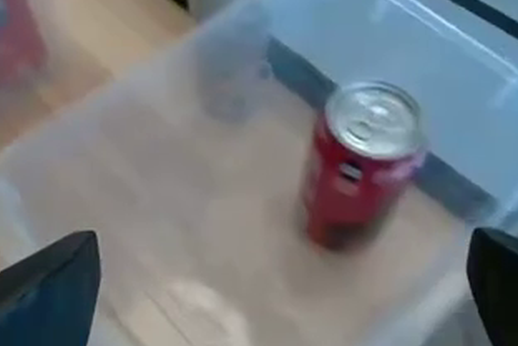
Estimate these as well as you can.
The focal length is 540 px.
gripper opening for the red soda can at pixel (369, 147) ... 5.9 cm
depth at the red soda can at pixel (369, 147) ... 29.2 cm
